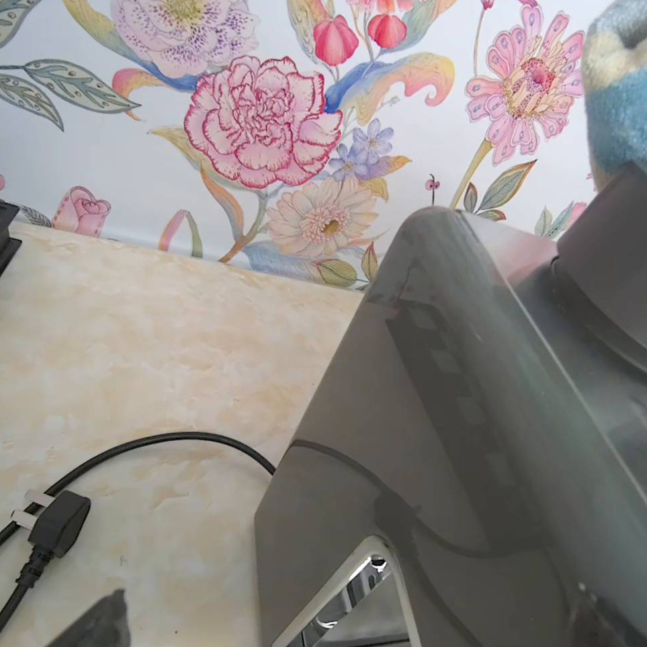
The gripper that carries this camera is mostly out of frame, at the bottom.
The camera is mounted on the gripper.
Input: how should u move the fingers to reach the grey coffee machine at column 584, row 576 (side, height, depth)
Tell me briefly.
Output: 4.8cm to the right, 1.0cm up and 0.2cm forward to get there.
